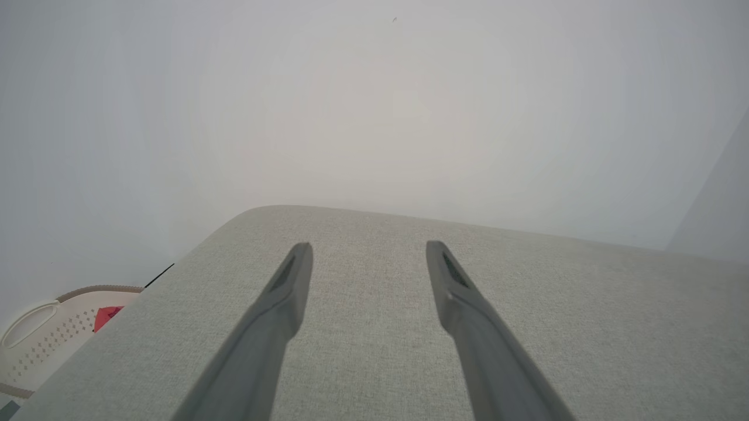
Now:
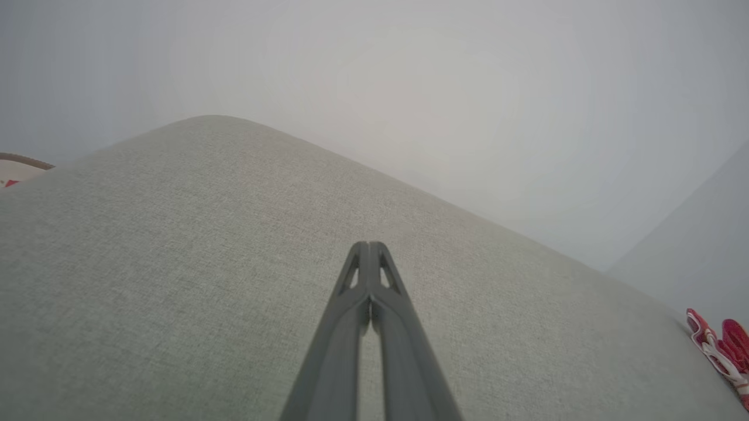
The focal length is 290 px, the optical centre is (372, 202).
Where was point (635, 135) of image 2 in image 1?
[649, 101]
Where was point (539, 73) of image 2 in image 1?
[528, 78]
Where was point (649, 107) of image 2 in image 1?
[652, 71]
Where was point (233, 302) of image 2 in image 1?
[306, 378]
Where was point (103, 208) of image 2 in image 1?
[186, 321]
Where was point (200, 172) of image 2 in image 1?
[254, 267]
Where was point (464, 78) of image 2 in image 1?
[459, 106]
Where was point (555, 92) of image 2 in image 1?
[551, 89]
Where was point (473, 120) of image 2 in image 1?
[481, 139]
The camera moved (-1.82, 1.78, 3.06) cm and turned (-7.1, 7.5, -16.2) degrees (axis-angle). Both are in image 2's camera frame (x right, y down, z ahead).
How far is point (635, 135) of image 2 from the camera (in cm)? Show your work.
Match in image 1: (649, 101)
Lens distortion: too large to triangulate
Depth by eye ≈ 58.8 cm
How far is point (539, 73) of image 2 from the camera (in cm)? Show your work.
Match in image 1: (528, 78)
Lens distortion: small
Corrected for the turn = (528, 78) rotated by (7.1, -7.5, 16.2) degrees = (521, 87)
Shift in x = 521 − 539 = -18 px
Pixels from centre = 521 − 372 = 149 px
Depth = (focal length × move right − pixels from centre × move ahead) ÷ shift = (290 × (-1.82) − 149 × 3.06) ÷ (-18) = (-527.8 − 455.94) ÷ (-18) = -983.74 ÷ (-18) = 54.7 cm
